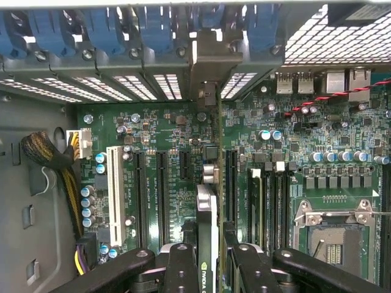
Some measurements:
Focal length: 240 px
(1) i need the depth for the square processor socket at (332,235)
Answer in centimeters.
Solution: 21.9 centimeters
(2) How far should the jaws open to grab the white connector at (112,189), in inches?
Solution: 0.5 inches
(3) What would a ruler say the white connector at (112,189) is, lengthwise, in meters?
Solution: 0.087 meters
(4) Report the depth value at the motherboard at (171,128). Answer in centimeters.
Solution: 21.5 centimeters
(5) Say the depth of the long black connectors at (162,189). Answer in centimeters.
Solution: 21.6 centimeters
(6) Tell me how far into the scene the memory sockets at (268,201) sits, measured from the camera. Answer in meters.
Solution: 0.218 meters
